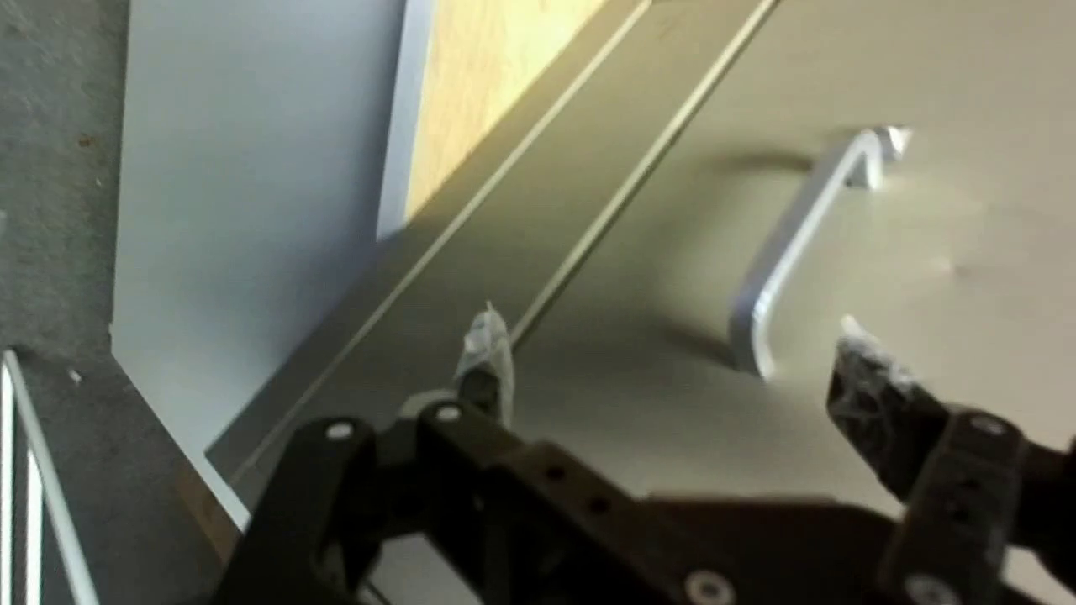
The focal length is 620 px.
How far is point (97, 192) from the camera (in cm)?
92.9
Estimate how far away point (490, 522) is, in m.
0.10
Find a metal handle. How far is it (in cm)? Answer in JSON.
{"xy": [850, 166], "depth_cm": 19.7}
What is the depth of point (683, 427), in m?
0.20
